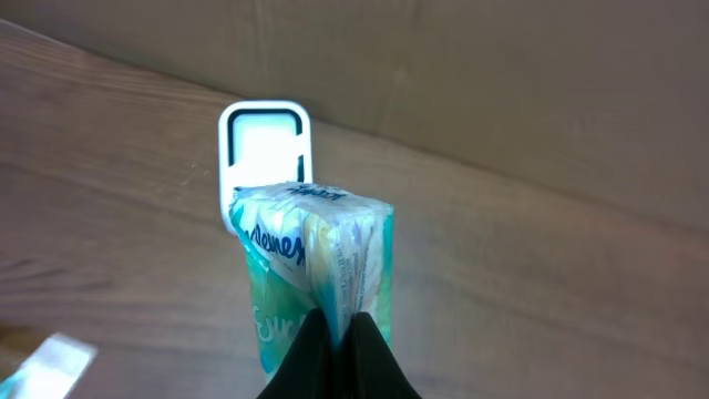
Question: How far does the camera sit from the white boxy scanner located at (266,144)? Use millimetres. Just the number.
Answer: 350

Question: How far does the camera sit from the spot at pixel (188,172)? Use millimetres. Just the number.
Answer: 411

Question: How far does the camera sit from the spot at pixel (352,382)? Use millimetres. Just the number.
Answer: 72

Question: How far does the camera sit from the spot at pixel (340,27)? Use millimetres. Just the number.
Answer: 324

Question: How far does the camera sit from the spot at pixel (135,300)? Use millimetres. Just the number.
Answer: 354

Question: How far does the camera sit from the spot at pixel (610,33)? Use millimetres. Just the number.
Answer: 266

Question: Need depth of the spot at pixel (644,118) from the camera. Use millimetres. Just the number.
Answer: 328

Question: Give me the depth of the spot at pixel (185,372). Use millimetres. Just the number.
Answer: 336

